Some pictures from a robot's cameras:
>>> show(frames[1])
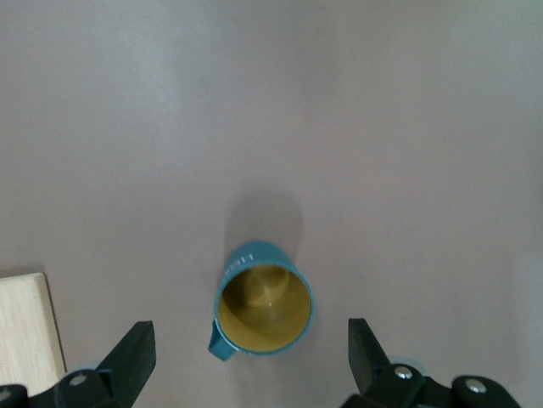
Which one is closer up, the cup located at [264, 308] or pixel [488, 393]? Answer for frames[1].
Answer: pixel [488, 393]
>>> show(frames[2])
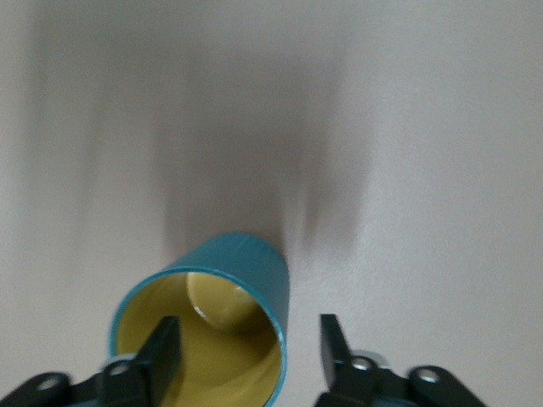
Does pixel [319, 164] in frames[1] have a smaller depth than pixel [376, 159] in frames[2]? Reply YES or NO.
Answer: NO
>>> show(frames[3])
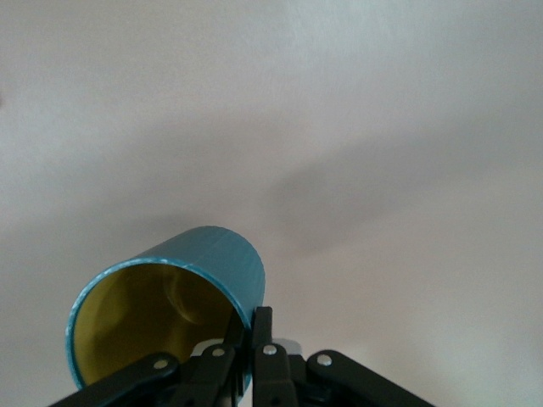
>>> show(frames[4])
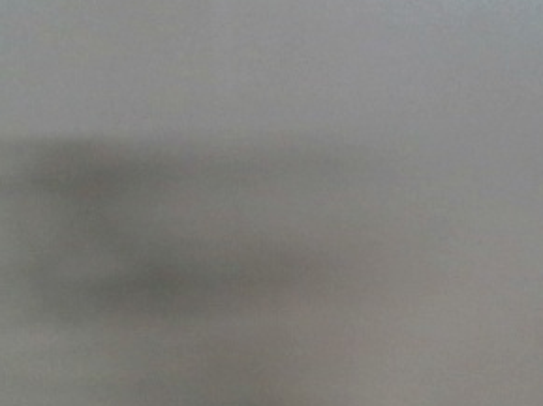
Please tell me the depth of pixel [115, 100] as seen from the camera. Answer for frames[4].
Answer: roughly 650 millimetres
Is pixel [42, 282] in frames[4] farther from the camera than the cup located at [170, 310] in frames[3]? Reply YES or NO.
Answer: YES
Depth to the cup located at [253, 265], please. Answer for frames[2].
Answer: roughly 171 millimetres
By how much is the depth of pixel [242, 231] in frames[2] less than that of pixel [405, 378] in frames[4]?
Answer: 436 millimetres
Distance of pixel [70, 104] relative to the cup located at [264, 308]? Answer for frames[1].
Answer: roughly 284 millimetres
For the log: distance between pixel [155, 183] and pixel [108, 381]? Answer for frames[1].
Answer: roughly 249 millimetres
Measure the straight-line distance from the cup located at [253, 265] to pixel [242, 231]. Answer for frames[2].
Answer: roughly 68 millimetres
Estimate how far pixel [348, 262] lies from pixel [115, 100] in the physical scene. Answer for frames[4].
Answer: roughly 248 millimetres
